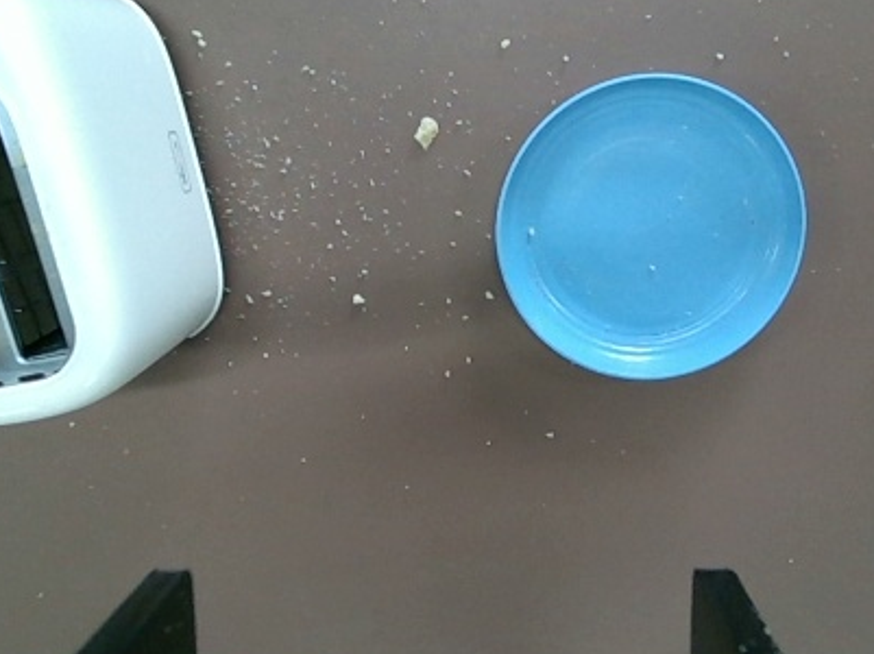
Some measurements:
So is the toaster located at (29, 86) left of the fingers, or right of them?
Left
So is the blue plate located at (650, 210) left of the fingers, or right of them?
Right
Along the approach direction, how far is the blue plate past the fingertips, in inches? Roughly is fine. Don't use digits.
Sixteen inches
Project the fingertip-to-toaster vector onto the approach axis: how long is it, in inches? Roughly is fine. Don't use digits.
Nine inches
